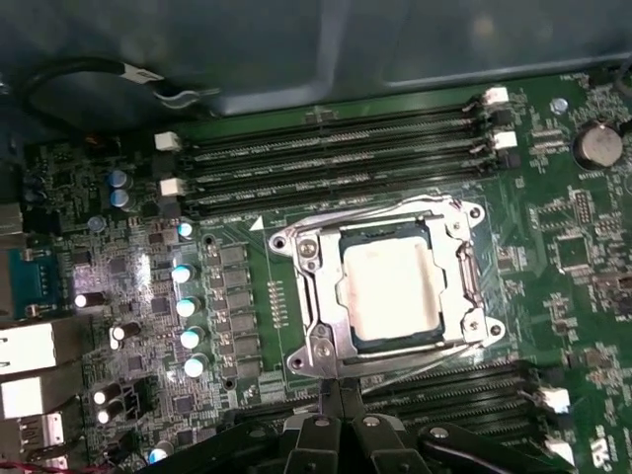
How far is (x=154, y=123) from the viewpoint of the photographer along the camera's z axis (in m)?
0.183

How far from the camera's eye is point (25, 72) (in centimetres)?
12.8

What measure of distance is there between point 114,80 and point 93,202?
6.5cm

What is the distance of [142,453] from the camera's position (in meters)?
0.175

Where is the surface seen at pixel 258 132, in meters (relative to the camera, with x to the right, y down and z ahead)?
(-0.026, -0.051, 0.182)

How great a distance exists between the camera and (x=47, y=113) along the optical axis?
5.83 inches

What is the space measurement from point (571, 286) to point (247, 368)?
6.27 inches

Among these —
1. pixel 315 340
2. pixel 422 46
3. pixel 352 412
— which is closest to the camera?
pixel 352 412

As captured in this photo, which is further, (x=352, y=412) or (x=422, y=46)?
(x=422, y=46)

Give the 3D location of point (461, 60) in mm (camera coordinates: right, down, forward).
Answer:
(65, -81, 172)

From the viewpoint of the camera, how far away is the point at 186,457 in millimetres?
89

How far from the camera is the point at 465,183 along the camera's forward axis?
0.189m

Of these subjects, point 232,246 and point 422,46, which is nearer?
point 422,46

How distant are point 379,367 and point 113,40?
16.6 cm

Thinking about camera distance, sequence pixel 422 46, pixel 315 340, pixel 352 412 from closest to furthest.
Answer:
pixel 352 412 → pixel 422 46 → pixel 315 340

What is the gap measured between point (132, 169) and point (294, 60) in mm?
92

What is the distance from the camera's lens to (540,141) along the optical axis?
0.193 m

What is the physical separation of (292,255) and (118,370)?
96 millimetres

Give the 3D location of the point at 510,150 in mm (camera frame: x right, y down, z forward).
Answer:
(88, -41, 176)

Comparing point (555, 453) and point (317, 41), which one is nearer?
point (317, 41)

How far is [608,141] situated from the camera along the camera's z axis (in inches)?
7.39

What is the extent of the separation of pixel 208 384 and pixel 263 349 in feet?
0.097

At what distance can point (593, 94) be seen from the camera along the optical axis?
19.6cm
